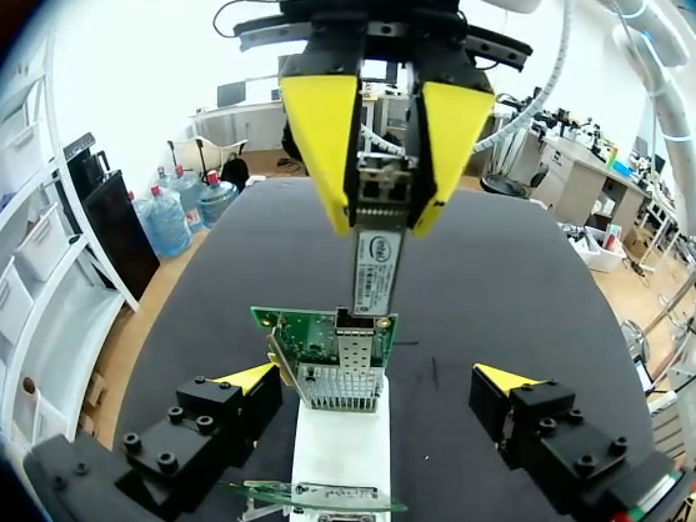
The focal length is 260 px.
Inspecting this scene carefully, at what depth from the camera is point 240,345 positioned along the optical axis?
0.855ft

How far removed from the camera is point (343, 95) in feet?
0.276

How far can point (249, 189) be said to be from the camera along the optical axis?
1.723 feet

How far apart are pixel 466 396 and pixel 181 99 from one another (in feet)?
9.143

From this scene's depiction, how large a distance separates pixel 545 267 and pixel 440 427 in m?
0.320

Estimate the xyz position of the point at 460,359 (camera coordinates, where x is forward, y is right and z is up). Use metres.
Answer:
(0.244, 0.116, -0.103)

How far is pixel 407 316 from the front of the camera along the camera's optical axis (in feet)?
0.945

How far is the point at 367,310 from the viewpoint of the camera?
0.364ft

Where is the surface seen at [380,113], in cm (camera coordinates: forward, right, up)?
(208.7, 26.1, 133.6)

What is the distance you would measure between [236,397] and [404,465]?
18.0 centimetres

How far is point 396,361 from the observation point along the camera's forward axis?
0.248 metres

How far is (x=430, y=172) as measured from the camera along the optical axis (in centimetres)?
8.3

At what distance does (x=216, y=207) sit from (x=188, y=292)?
3.980 feet

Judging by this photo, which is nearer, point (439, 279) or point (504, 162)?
point (439, 279)

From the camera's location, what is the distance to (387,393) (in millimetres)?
219

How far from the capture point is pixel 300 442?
7.09 inches

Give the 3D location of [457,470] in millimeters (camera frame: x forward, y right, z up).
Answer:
(158, 90, -181)

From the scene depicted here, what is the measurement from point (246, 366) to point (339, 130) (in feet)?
0.796

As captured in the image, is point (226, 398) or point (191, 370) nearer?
point (226, 398)

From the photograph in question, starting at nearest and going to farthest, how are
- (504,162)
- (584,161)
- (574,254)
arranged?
(574,254), (584,161), (504,162)

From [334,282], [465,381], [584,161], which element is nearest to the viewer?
[465,381]

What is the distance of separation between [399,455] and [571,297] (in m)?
0.343
